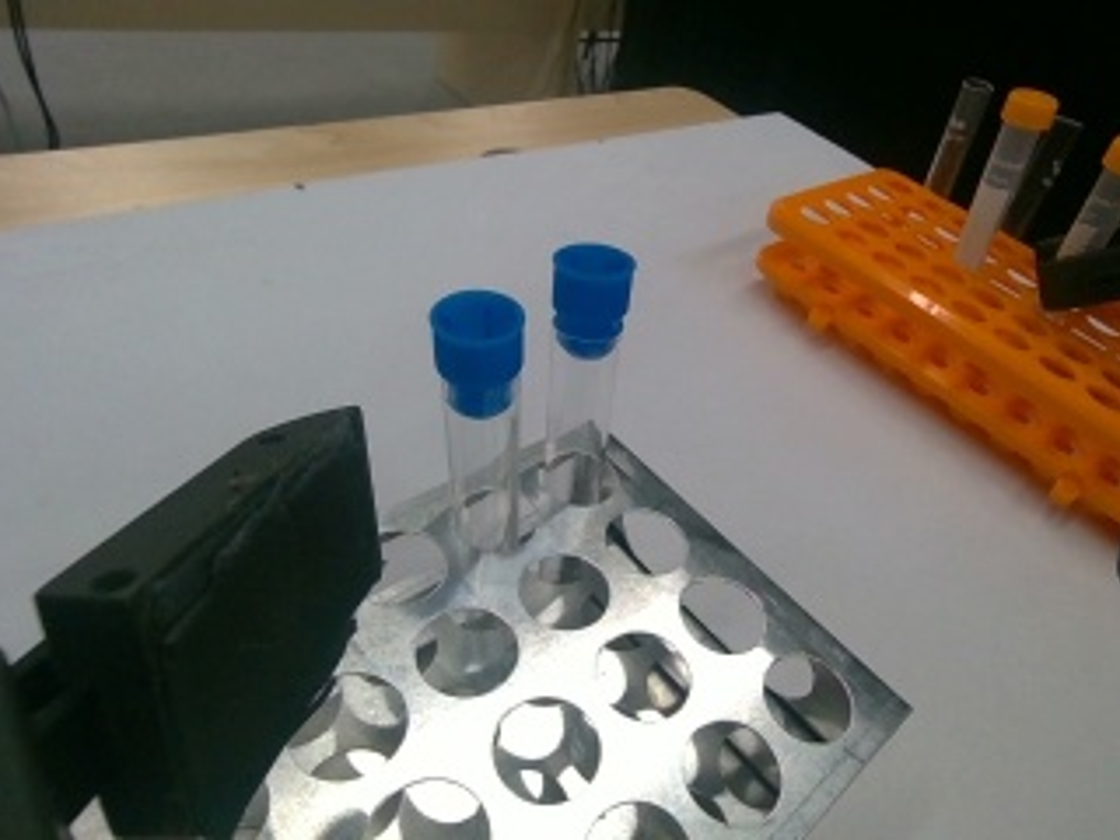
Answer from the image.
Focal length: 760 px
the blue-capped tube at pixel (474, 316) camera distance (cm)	13.5
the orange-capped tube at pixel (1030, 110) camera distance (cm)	32.4
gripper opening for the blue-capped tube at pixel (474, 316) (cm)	1.3
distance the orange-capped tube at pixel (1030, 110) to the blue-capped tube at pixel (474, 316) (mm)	292
